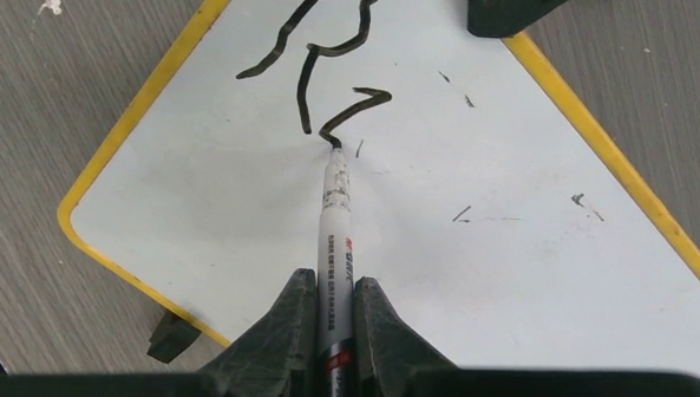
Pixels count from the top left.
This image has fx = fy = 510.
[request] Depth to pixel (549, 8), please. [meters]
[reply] Around 0.129 m.
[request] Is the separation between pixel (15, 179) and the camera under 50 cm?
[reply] yes
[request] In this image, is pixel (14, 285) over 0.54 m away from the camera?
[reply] no
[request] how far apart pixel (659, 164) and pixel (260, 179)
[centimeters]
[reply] Roughly 37.7 cm in a straight line.
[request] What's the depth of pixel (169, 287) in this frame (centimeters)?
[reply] It's roughly 25.4 cm from the lens.
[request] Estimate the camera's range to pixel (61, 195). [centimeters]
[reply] Its depth is about 26.1 cm.
